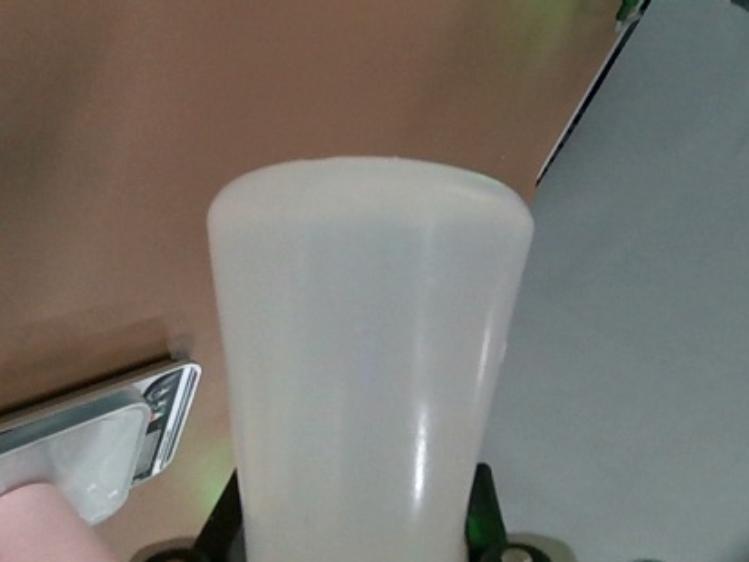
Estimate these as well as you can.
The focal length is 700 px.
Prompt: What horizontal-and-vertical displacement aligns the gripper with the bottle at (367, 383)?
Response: 0.003 metres right, 0.041 metres up.

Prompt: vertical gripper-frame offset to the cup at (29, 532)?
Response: 0.153 metres down.

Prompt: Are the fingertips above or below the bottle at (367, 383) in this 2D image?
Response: Below.

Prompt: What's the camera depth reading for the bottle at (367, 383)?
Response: 0.117 metres.

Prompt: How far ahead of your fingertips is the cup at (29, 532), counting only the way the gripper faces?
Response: 0.257 metres.

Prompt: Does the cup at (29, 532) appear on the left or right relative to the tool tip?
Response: Left.

